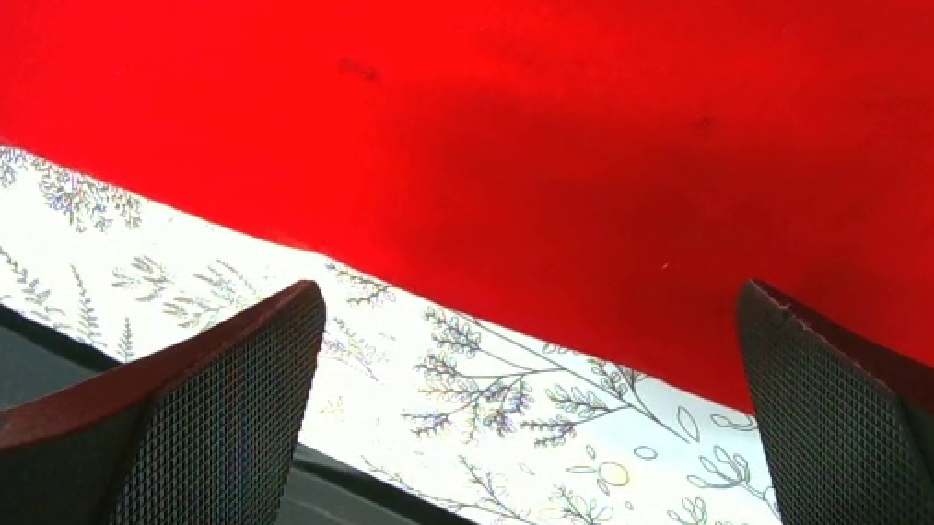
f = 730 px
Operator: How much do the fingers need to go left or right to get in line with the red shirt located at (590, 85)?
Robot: right 1.3 cm
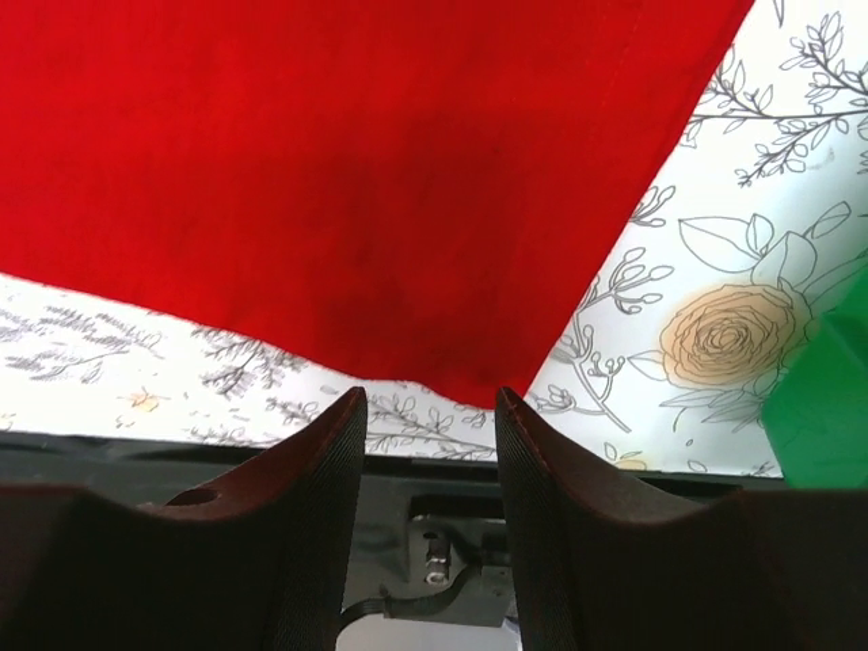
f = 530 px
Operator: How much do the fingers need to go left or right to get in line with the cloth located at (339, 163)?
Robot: left 2.1 cm
